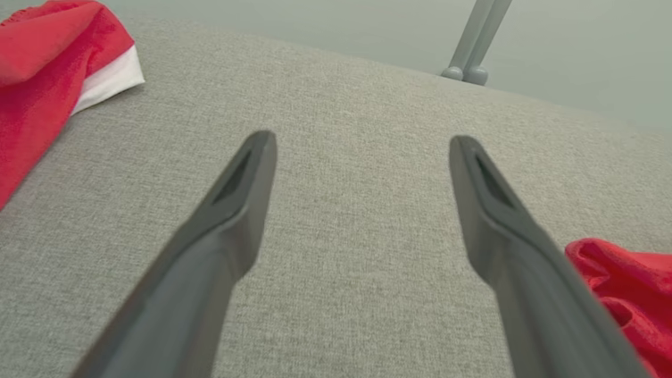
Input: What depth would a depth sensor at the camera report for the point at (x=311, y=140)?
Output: 11.5 inches.
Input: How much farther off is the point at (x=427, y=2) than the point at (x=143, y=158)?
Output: 16.1 inches.
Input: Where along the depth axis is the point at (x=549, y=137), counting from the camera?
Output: 14.9 inches.
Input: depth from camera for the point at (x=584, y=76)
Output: 30.6 inches.
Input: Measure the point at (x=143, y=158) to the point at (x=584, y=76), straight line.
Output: 31.6 inches.
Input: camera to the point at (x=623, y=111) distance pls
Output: 32.8 inches.
